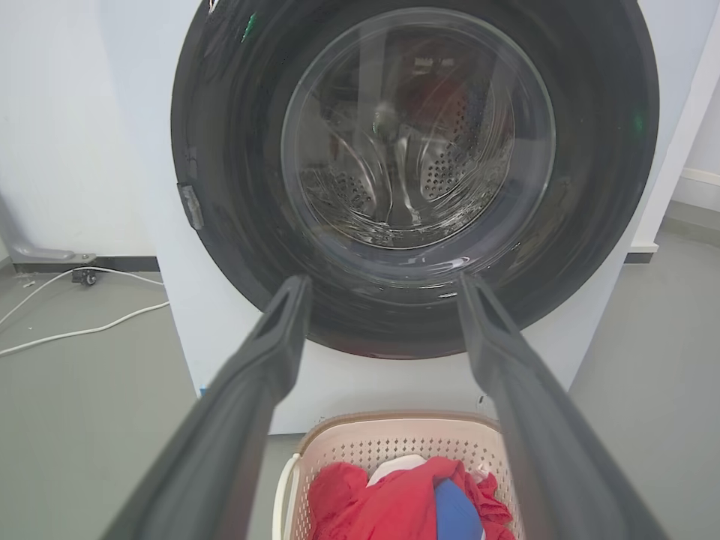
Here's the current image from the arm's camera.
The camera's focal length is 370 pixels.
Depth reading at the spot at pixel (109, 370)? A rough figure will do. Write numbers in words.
Eighty centimetres.

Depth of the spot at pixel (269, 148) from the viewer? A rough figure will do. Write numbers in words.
Thirty-nine centimetres.

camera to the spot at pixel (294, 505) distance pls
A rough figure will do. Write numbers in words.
Forty-two centimetres.

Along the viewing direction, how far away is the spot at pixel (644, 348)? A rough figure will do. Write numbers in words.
Eighty-one centimetres.

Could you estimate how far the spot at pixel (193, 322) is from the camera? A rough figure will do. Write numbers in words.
Fifty centimetres.

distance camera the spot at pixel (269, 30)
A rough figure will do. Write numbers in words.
Thirty-two centimetres.

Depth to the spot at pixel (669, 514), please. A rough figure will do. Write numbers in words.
Fifty centimetres.

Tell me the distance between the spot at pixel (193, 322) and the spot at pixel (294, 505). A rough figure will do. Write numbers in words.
Twenty-five centimetres.

